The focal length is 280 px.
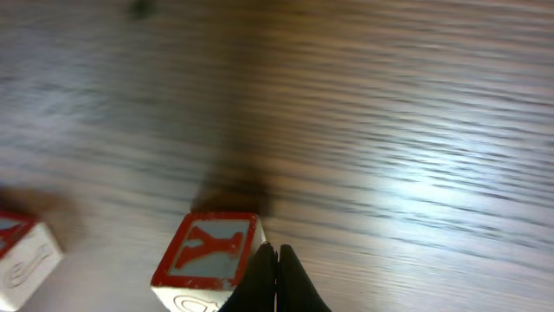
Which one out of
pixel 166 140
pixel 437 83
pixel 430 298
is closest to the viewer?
pixel 437 83

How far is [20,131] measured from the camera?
0.315 feet

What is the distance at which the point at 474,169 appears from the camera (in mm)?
79

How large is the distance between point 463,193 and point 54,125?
0.434 ft

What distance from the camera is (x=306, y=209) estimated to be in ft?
0.321

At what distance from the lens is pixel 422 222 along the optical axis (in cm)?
9.4

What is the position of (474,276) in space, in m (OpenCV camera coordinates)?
(0.077, 0.046, 0.106)

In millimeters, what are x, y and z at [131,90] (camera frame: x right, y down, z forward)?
(-41, -18, 80)

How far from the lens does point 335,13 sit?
0.061 m

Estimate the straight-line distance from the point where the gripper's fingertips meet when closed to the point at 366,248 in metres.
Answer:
0.037

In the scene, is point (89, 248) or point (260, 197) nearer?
point (260, 197)

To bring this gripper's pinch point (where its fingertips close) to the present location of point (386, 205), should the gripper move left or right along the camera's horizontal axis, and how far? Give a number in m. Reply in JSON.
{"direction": "right", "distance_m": 0.037}

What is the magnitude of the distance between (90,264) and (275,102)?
5.53 inches

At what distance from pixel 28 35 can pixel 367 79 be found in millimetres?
90

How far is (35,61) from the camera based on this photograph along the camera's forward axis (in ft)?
0.259

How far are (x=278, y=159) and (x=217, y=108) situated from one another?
0.024 metres

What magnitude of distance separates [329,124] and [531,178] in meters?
0.059

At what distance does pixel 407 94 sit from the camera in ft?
0.227

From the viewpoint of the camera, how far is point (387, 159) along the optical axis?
0.081m

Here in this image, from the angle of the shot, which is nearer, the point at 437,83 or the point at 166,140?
the point at 437,83

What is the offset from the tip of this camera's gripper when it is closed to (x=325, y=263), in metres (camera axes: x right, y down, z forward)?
(0.021, 0.009, 0.020)

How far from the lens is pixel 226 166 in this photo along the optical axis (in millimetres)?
92

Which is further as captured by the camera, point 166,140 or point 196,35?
point 166,140

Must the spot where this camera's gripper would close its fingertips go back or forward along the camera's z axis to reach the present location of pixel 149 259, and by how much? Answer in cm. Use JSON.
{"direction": "forward", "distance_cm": 3.9}

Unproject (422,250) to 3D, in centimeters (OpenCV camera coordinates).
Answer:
(5.4, 3.5, 10.2)

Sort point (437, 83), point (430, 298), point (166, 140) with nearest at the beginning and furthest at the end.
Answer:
point (437, 83) < point (166, 140) < point (430, 298)

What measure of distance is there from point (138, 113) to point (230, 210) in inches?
1.80
